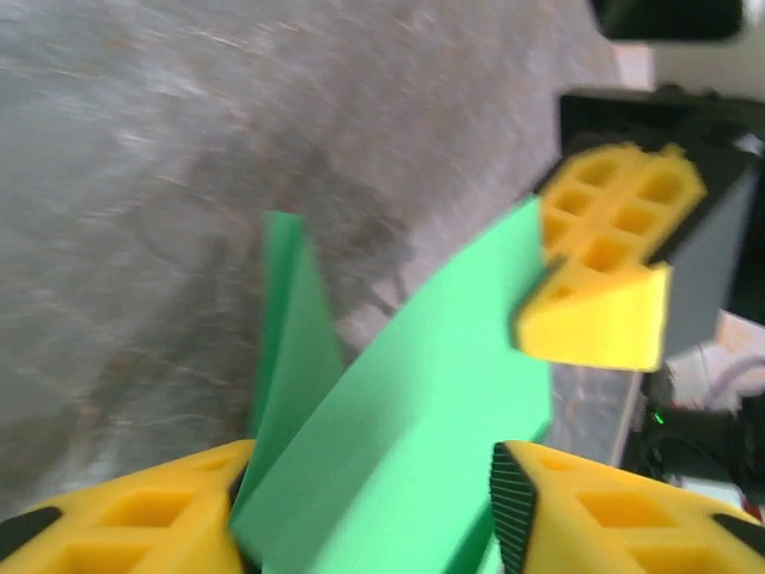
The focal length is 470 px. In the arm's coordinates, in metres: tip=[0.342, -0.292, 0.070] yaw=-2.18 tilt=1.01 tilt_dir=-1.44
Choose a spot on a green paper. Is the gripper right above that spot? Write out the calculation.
Green paper: at (293, 304)
Going straight down, the gripper lands at: (229, 435)
Error right in the image ≈ 0.016 m
Error up in the image ≈ 0.037 m
Image right, in the arm's axes = (cos(yaw), sin(yaw)) = (cos(-2.18), sin(-2.18)) = (-0.572, -0.820)
Image up, in the arm's axes = (-sin(yaw), cos(yaw)) = (0.820, -0.572)
Move = error right · image right + error up · image up = 0.016 · (-0.572, -0.820) + 0.037 · (0.820, -0.572) = (0.021, -0.034) m
Target = tip + move = (0.342, -0.292) + (0.021, -0.034) = (0.363, -0.326) m
Distance to move = √(0.021² + (-0.034)²) = 0.040 m
Lined up (within 0.02 m)? 0.040 ≥ 0.02, so no
